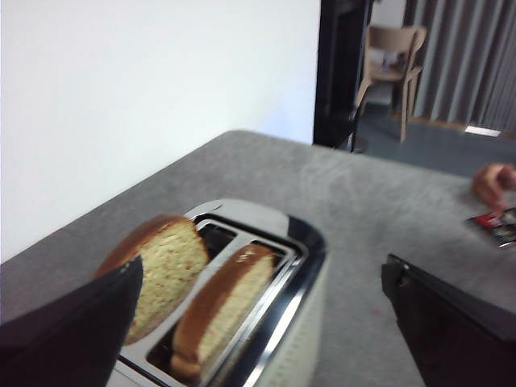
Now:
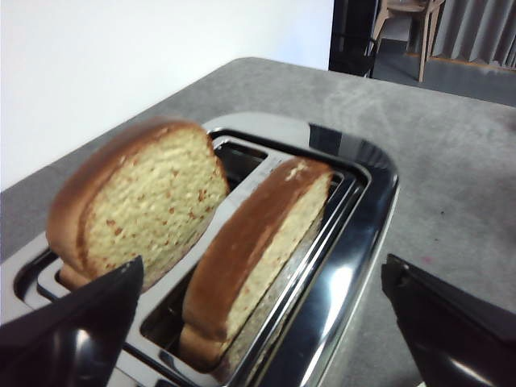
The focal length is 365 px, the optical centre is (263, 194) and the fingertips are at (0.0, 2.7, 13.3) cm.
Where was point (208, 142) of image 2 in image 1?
[194, 228]
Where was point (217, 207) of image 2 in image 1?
[199, 273]
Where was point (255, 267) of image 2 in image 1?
[215, 318]
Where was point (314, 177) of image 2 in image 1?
[257, 260]
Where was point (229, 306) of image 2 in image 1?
[199, 341]
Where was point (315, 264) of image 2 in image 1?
[263, 313]
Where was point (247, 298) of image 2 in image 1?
[211, 337]
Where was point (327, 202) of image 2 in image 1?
[274, 271]
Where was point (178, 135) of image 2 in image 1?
[174, 227]
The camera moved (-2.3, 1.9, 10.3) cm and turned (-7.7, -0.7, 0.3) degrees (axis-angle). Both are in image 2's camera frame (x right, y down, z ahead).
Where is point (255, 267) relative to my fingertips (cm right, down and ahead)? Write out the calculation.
Same point in image 1: (215, 318)
Lens distortion: small
Without the rotation = (215, 318) rotated by (7.7, 0.7, -0.3) degrees = (222, 265)
Disparity in x = 222 - 255 = -33 px
Pixels from centre = 222 - 263 = -41 px
Depth = (focal length * move right - pixels from centre * move ahead) / disparity = (365 * (-2.3) - (-41) * 10.3) / (-33) = (-839.5 - (-422.3)) / (-33) = -417.2 / (-33) = 12.6 cm
Right of the camera = (x - centre x) * depth / focal length = (255 - 263) * 12.6 / 365 = -0.3 cm
Down from the camera = (y - centre y) * depth / focal length = (267 - 194) * 12.6 / 365 = 2.5 cm
Offset = (right, down, depth) - fingertips = (-0.3, 2.5, 12.6) - (0.0, 2.7, 13.3) = (-0.3, -0.2, -0.7) cm
Between the fingers? yes
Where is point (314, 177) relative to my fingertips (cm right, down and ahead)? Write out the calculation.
Same point in image 1: (257, 260)
Lens distortion: small
Without the rotation = (257, 260) rotated by (7.7, 0.7, -0.3) degrees = (262, 210)
Disparity in x = 262 - 314 = -52 px
Pixels from centre = 262 - 263 = -1 px
Depth = (focal length * move right - pixels from centre * move ahead) / disparity = (365 * (-2.3) - (-1) * 10.3) / (-52) = (-839.5 - (-10.3)) / (-52) = -829.2 / (-52) = 15.9 cm
Right of the camera = (x - centre x) * depth / focal length = (314 - 263) * 15.9 / 365 = 2.2 cm
Down from the camera = (y - centre y) * depth / focal length = (177 - 194) * 15.9 / 365 = -0.7 cm
Offset = (right, down, depth) - fingertips = (2.2, -0.7, 15.9) - (0.0, 2.7, 13.3) = (2.2, -3.4, 2.6) cm
Between the fingers? no
